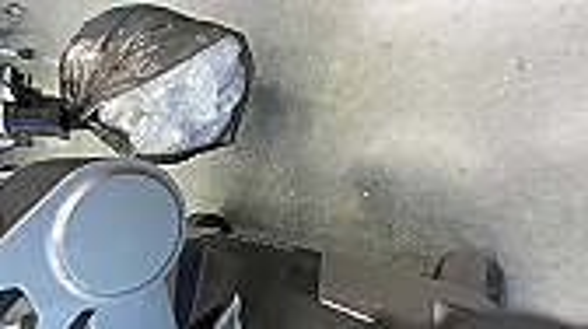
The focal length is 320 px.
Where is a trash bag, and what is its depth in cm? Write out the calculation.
Pixel: (159, 64)
Endpoints: (63, 61), (242, 106)
Apparent size = sqrt((242 - 63)^2 + (106 - 61)^2) = 185 px
Real size ≈ 29.2 cm
Distance from the camera = focal length * real size / apparent size = 320 * 29.2 / 185 = 50.5 cm
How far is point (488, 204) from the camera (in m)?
0.469
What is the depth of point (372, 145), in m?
0.579
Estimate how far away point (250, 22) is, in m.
0.754
